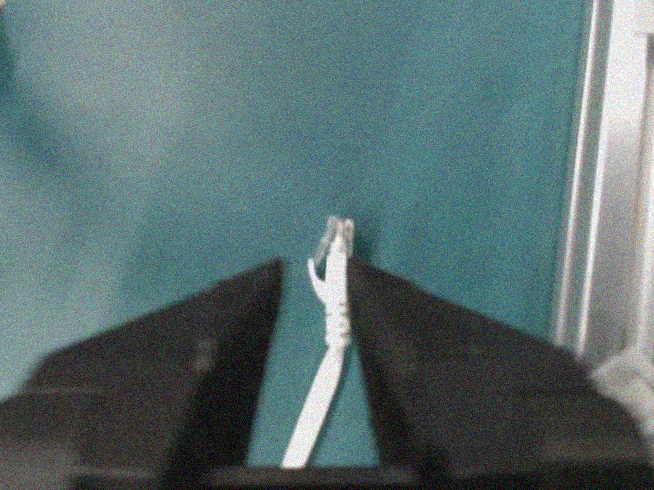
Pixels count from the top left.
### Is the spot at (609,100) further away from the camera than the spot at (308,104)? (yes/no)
No

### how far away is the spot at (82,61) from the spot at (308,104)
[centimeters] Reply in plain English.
That's roughly 7.9 centimeters.

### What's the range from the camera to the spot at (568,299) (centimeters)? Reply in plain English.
About 19.5 centimeters from the camera.

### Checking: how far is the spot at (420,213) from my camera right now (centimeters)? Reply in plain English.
21.4 centimeters.

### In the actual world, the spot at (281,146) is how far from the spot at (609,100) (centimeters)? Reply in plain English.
10.1 centimeters or so.

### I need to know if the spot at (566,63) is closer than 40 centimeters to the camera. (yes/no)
Yes

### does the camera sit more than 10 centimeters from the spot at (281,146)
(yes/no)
Yes

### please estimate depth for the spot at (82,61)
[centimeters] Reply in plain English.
Maybe 22.7 centimeters.

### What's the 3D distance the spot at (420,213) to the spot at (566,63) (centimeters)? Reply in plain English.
7.1 centimeters

